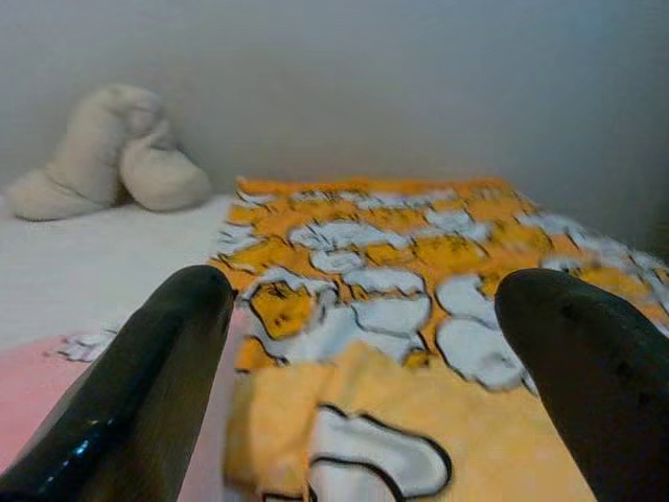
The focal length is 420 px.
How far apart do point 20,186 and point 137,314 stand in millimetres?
1179

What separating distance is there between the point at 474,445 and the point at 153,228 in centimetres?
81.6

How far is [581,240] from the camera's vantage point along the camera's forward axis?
790 millimetres

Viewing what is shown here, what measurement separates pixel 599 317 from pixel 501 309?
3.2cm

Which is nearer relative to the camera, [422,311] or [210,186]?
[422,311]

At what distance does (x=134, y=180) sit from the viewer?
1.014 metres

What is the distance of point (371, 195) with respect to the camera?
1093 mm

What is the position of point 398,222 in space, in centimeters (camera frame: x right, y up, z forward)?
(13.7, 5.9, 90.5)

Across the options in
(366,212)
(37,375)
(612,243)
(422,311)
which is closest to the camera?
(37,375)

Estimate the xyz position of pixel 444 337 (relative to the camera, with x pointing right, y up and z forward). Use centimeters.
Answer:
(13.3, -10.5, 51.3)

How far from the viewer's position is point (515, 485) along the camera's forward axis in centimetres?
26.9

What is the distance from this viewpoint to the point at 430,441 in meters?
0.297

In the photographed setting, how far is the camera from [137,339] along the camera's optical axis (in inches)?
2.65

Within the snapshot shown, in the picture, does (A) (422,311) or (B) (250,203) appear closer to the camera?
(A) (422,311)

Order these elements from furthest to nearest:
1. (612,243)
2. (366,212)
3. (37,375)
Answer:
(366,212) → (612,243) → (37,375)

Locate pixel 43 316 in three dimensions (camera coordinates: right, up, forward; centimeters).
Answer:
(-41.3, -9.4, 60.2)

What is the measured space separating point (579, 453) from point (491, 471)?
0.772 ft

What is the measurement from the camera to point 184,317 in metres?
0.075

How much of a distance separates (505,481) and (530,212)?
0.786 meters

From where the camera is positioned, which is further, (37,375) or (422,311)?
(422,311)

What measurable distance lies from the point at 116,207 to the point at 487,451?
3.437 feet

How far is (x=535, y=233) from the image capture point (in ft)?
2.695

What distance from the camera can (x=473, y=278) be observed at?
657 millimetres
